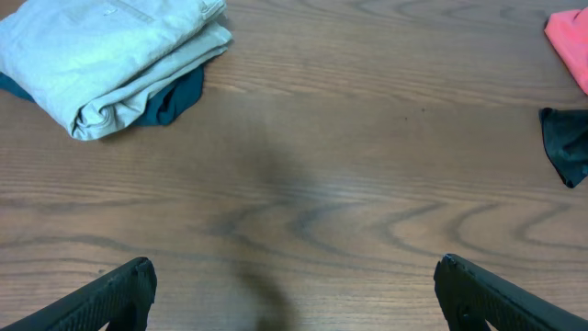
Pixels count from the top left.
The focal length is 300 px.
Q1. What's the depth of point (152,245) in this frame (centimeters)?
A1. Point (152,245) appears at a camera distance of 34.9 centimeters.

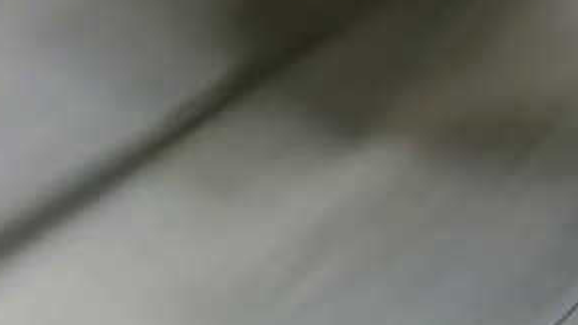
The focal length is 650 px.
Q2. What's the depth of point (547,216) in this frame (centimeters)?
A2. Point (547,216) appears at a camera distance of 20.3 centimeters.

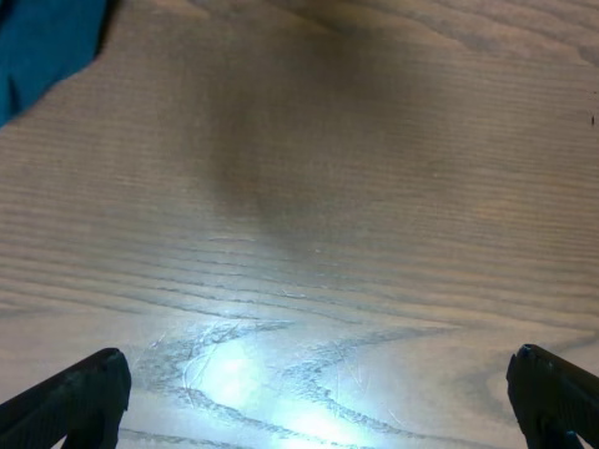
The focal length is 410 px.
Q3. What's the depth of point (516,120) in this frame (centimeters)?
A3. Point (516,120) appears at a camera distance of 25.7 centimeters.

